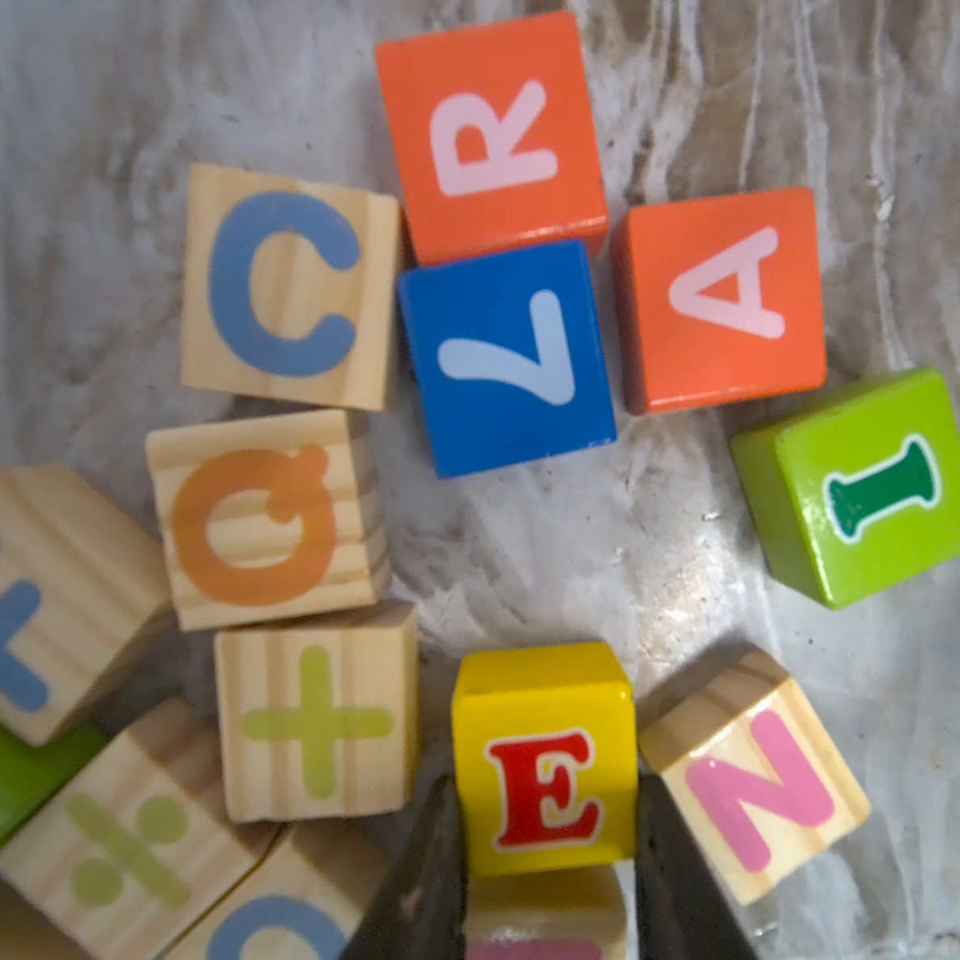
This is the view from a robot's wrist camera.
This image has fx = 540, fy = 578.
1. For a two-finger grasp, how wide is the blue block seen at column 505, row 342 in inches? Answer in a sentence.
To grasp the blue block seen at column 505, row 342, the gripper must open about 1.1 inches.
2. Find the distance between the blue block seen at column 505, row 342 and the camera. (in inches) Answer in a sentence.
From the lens, the blue block seen at column 505, row 342 is about 3.2 inches away.
